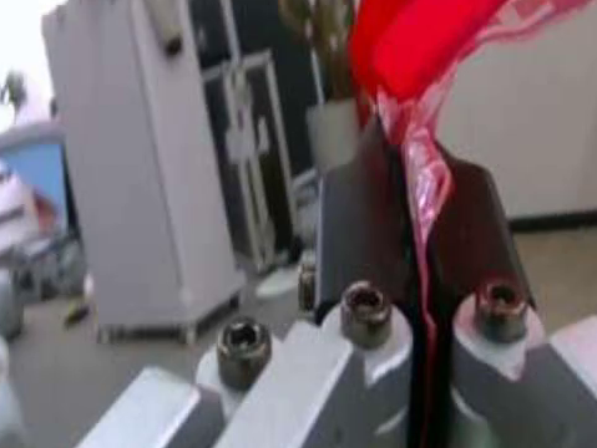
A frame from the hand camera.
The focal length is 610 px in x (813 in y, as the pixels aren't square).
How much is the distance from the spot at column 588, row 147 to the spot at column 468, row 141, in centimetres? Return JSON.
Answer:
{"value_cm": 44}
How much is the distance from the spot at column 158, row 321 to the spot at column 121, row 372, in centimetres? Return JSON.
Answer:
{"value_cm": 21}
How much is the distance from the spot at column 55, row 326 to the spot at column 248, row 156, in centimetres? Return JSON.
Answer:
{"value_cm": 119}
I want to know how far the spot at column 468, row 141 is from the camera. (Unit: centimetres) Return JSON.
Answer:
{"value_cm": 226}
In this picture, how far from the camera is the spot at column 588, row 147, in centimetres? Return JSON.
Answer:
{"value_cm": 200}
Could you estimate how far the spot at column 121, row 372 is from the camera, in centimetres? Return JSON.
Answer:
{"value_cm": 218}
